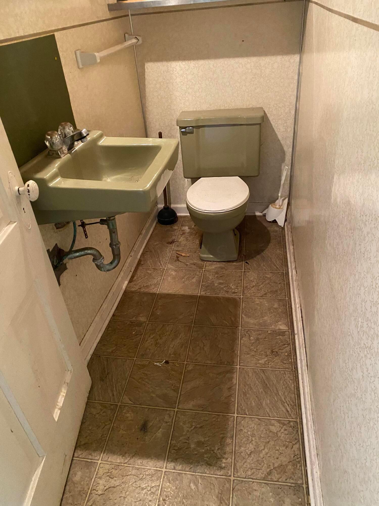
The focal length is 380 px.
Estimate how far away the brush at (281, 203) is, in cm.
254.6
